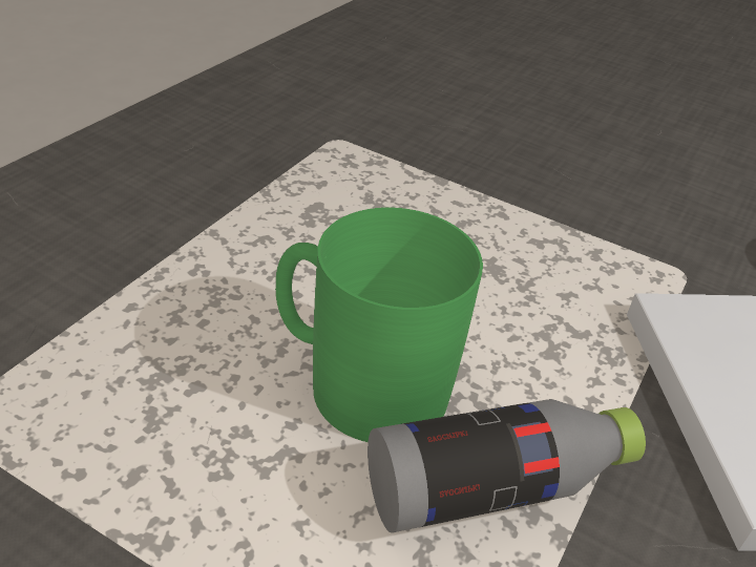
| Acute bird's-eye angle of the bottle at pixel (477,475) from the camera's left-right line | 17 deg |
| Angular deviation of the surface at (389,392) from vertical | 1 deg |
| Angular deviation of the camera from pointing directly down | 51 deg |
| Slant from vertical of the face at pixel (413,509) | 16 deg |
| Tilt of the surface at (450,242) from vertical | 0 deg |
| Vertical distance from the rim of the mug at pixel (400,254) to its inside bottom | 10 cm |
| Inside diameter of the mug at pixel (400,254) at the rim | 8 cm |
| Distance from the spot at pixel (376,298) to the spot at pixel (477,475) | 14 cm |
